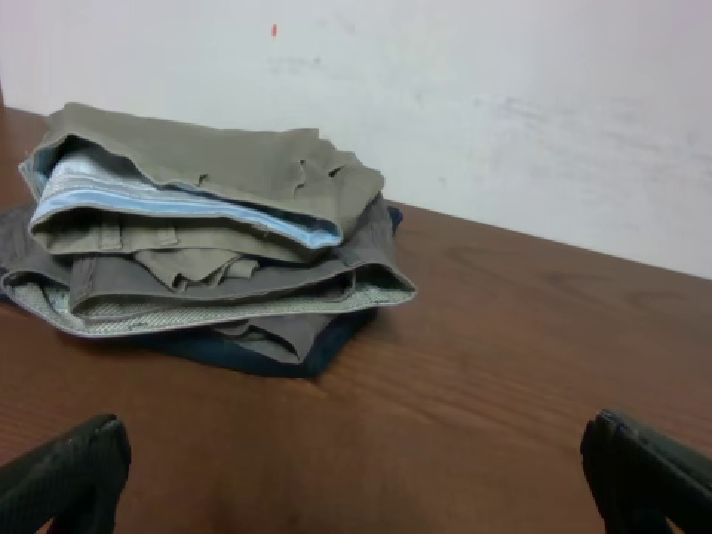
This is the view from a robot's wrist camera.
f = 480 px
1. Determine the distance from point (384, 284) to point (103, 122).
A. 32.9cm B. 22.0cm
B. 22.0cm
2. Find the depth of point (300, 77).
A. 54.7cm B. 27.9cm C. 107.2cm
A. 54.7cm
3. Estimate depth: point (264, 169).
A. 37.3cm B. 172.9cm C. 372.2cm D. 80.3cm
A. 37.3cm
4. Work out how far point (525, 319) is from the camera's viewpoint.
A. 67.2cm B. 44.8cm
B. 44.8cm
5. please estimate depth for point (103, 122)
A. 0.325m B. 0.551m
A. 0.325m
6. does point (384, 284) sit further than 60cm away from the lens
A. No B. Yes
A. No
